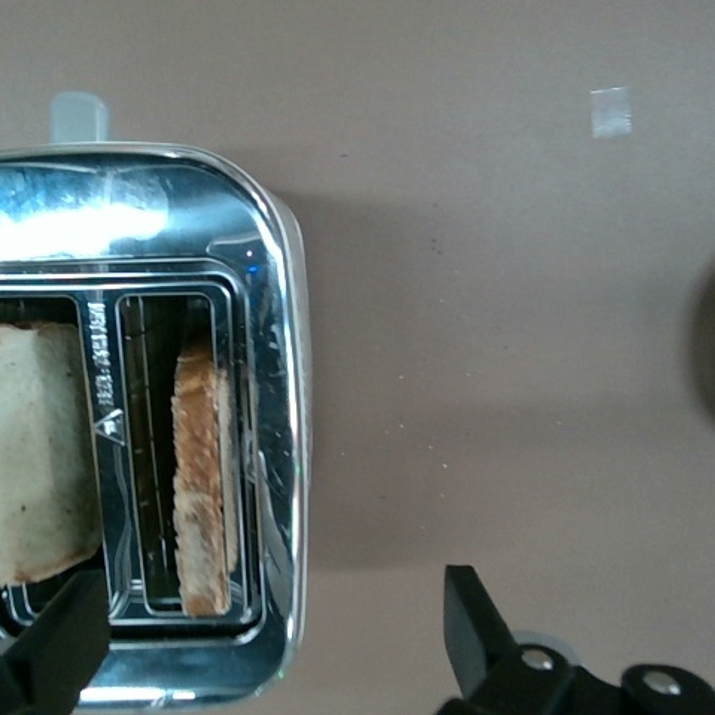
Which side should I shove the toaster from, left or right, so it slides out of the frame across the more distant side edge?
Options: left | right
left
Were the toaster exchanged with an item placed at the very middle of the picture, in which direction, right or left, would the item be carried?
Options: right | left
left
